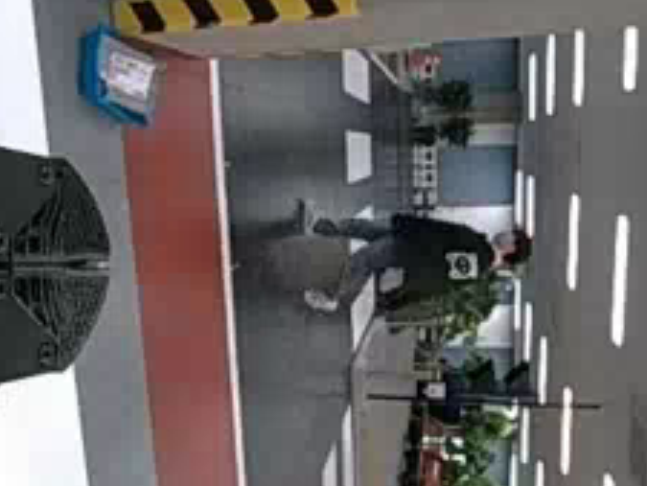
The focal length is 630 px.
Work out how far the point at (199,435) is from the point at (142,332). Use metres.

0.729 metres.

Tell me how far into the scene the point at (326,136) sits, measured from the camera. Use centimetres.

561.1 centimetres.

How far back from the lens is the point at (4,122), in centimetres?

40.3 centimetres.

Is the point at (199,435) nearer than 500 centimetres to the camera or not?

Yes.

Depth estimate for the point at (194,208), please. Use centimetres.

270.1 centimetres.

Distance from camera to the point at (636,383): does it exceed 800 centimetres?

No.

